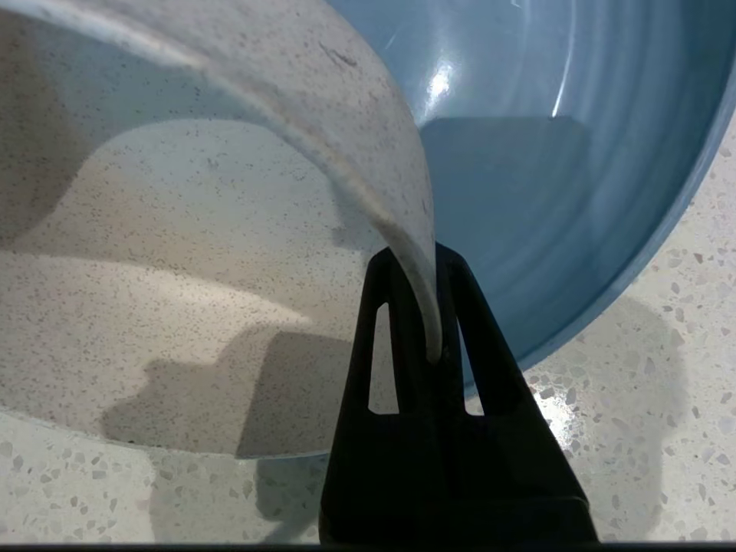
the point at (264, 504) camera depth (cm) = 14.6
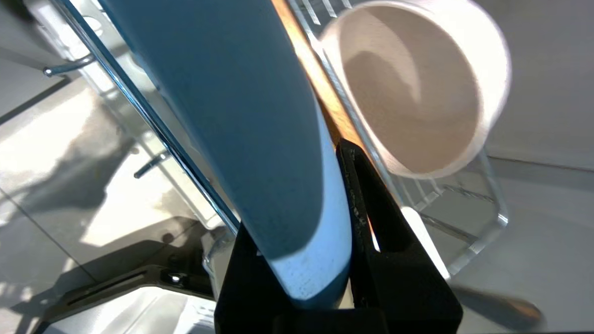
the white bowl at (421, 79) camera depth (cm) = 18.4
